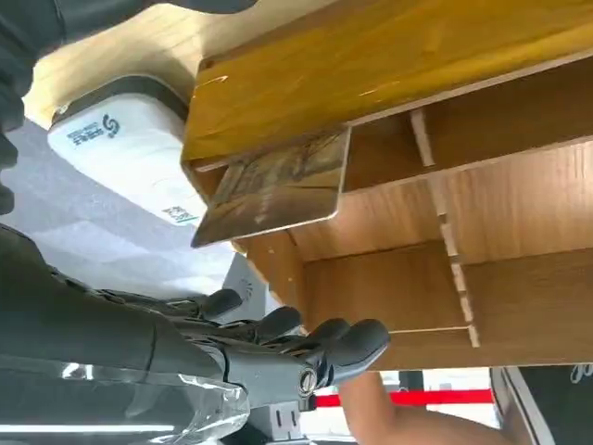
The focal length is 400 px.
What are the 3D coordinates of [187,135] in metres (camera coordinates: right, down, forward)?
(-0.050, -0.040, 0.184)

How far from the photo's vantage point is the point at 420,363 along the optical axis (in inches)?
9.47

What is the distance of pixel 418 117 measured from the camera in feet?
0.481

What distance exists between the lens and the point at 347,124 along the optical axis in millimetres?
150

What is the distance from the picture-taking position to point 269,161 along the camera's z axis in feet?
0.512

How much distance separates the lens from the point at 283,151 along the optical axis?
0.158m

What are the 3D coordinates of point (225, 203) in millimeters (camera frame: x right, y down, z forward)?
(-26, -7, 147)

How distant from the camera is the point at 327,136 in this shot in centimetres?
15.2

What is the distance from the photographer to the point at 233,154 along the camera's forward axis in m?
0.167

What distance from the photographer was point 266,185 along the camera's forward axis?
14.3cm

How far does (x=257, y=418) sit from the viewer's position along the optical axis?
1.240 metres
